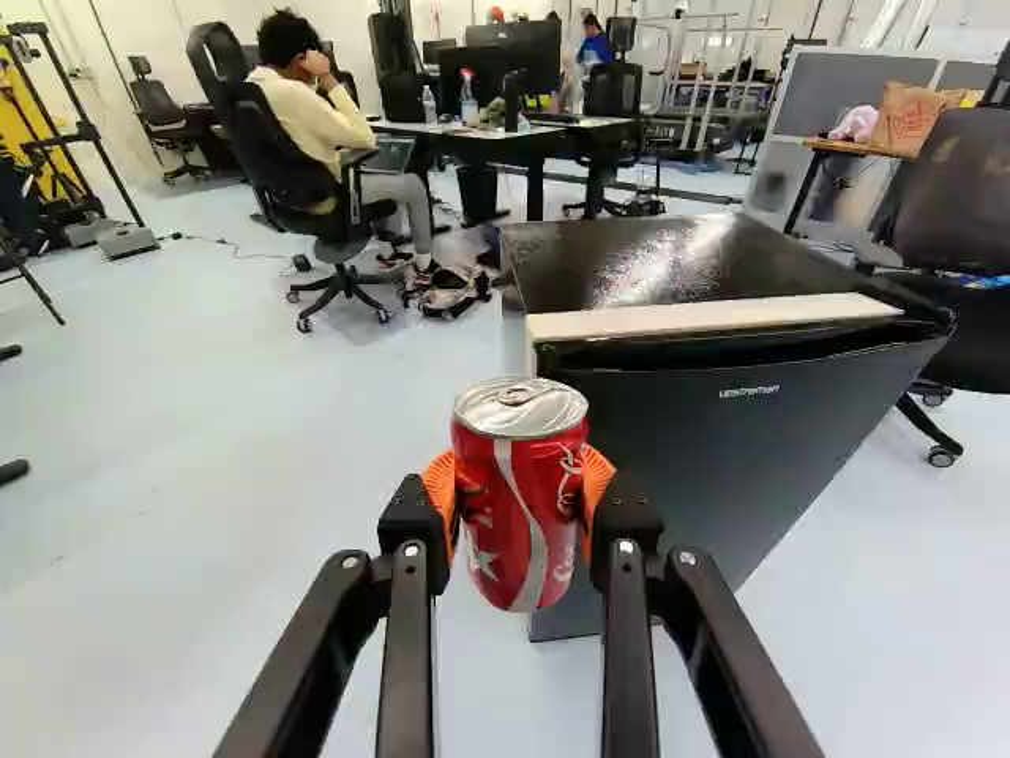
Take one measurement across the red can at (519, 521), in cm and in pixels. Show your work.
Real size ≈ 11.1 cm
Opposite edges: (519, 378), (519, 611)
Size in the image = 611 - 378 = 233 px
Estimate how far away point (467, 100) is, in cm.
199.3
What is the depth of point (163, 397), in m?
1.54
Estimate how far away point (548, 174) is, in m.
4.82
